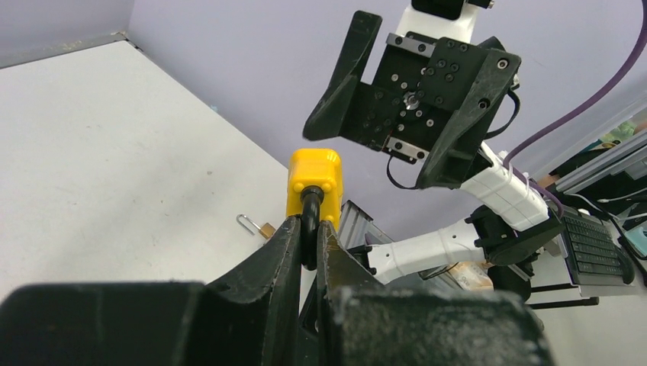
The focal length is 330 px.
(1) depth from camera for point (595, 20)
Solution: It's about 60.8 cm away.
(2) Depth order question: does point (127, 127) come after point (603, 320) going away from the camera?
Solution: no
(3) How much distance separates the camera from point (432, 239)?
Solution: It's 57.6 cm away.
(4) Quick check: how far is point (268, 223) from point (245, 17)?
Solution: Close to 47.2 cm.
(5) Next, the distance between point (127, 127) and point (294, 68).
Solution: My estimate is 38.6 cm.
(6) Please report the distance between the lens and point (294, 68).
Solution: The depth is 78.0 cm.
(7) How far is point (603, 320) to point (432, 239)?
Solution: Straight line: 233.2 cm.
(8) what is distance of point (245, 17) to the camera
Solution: I'd estimate 74.9 cm.
